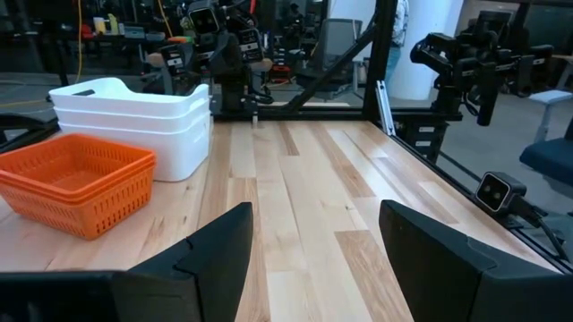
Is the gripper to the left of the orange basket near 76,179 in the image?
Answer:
no
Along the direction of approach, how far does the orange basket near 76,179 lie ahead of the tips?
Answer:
285 millimeters
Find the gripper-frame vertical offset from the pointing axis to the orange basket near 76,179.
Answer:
down by 107 millimeters
